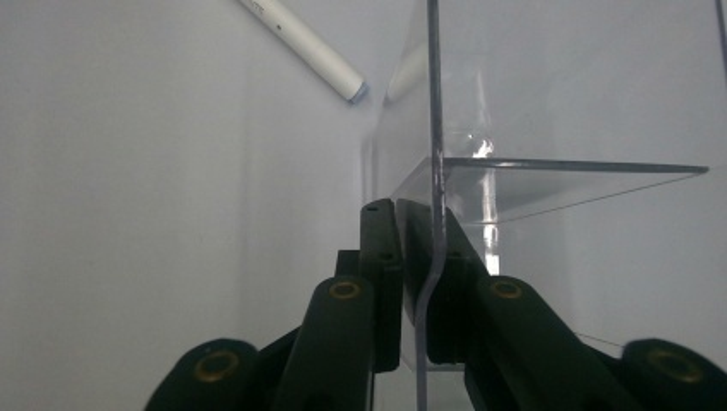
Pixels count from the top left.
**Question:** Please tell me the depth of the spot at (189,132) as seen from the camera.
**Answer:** It's roughly 16.3 centimeters from the lens.

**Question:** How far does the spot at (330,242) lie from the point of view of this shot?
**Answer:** Roughly 16.6 centimeters.

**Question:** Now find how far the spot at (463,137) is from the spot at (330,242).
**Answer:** About 8.5 centimeters, straight-line.

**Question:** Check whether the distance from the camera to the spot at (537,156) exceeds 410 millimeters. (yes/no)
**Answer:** No

